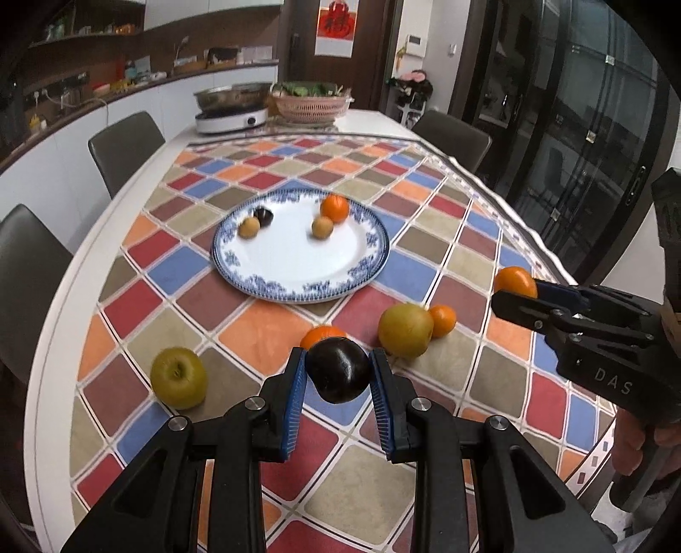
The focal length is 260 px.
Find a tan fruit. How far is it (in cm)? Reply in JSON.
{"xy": [405, 325], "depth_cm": 20.2}
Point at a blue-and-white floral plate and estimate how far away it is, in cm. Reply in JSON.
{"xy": [284, 266], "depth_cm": 28.8}
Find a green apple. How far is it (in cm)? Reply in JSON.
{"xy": [178, 375], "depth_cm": 15.6}
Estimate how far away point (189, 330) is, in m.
0.223
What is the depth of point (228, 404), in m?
0.184
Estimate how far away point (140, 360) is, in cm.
19.2
